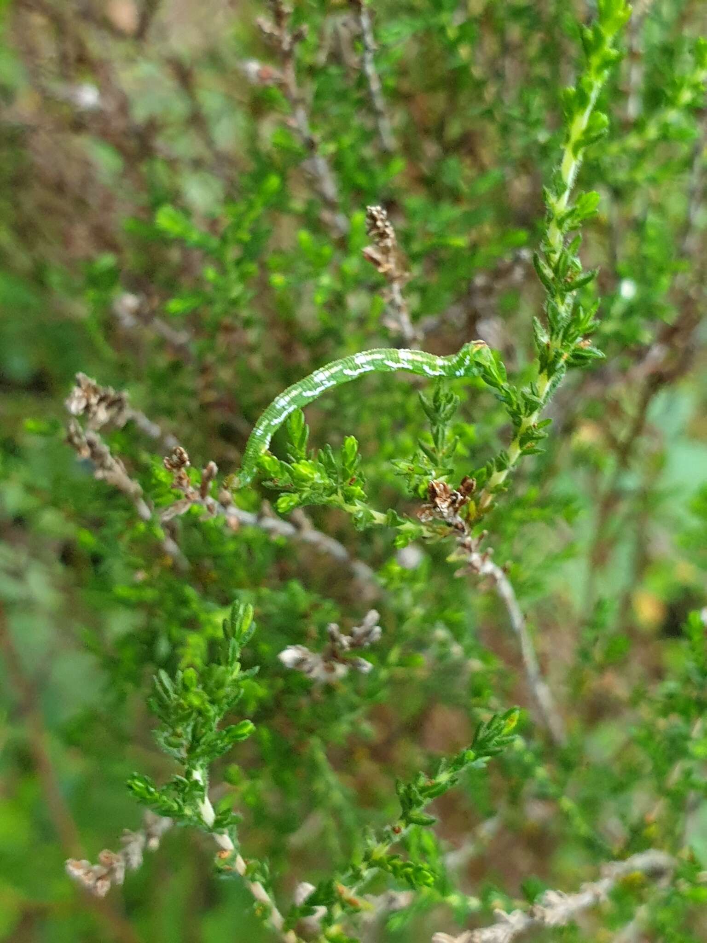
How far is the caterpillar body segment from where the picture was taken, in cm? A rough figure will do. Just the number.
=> 9
